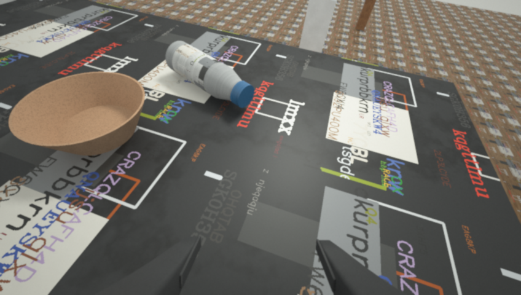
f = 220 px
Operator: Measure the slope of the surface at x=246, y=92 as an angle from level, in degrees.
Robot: 90
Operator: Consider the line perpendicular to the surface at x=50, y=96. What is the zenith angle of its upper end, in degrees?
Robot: 63
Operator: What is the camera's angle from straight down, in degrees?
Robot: 41
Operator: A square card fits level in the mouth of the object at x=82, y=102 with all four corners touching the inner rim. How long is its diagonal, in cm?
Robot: 10.9
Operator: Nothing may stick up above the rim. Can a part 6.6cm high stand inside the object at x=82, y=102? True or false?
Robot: false
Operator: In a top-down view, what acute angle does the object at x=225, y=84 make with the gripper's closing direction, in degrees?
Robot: 39
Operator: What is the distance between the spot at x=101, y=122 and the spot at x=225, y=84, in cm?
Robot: 14.5
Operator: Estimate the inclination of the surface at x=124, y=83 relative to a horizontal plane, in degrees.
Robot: 63
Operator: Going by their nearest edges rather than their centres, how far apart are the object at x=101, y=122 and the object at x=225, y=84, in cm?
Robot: 6.4
